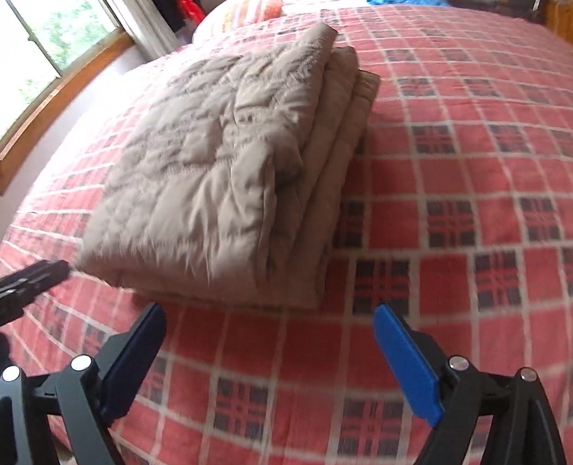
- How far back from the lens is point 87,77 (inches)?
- 49.6 inches
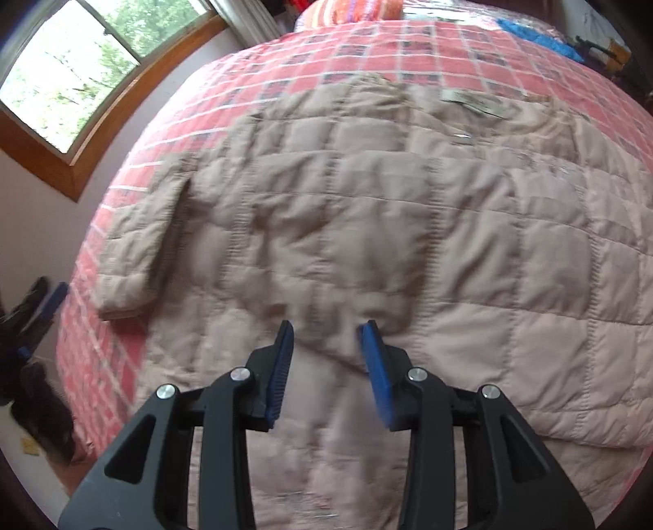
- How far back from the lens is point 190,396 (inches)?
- 2.7 inches
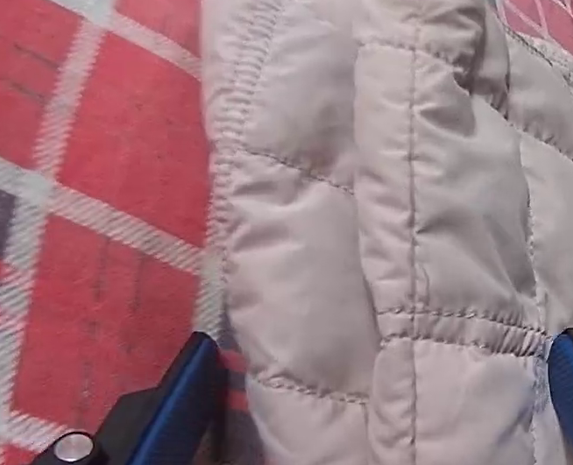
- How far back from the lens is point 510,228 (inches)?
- 4.1 inches
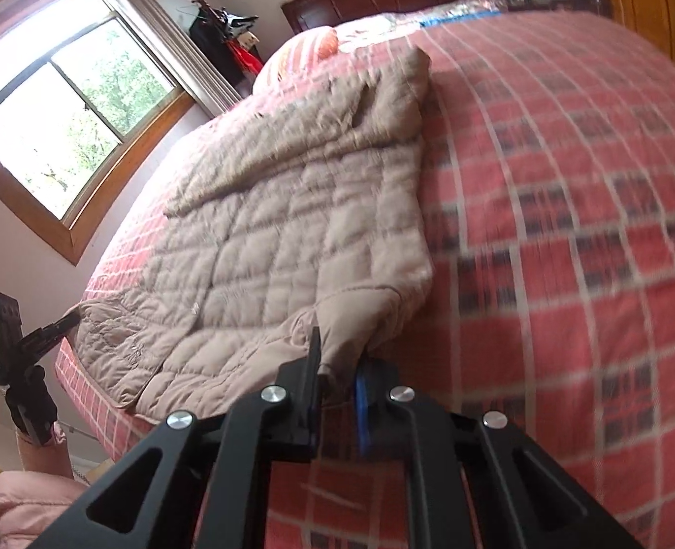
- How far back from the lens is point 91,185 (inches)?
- 48.7 inches
